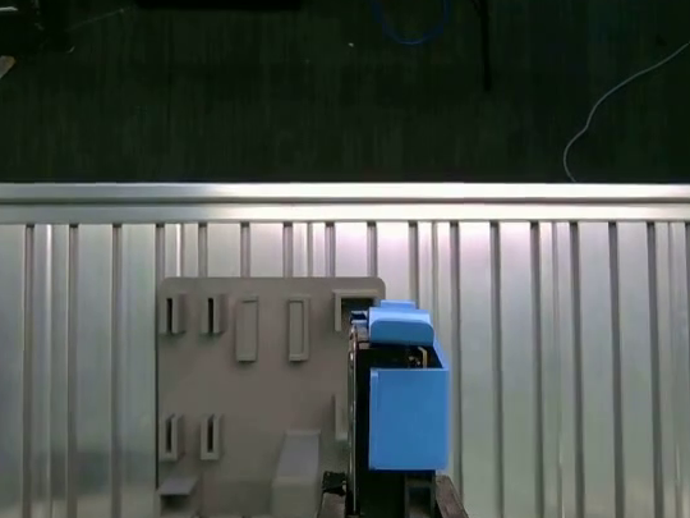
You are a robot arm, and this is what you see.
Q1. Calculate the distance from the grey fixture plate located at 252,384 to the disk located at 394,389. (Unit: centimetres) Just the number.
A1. 36.6

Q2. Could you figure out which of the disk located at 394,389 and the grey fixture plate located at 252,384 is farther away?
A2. grey fixture plate

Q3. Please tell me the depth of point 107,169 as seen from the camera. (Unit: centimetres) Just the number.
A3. 129.6

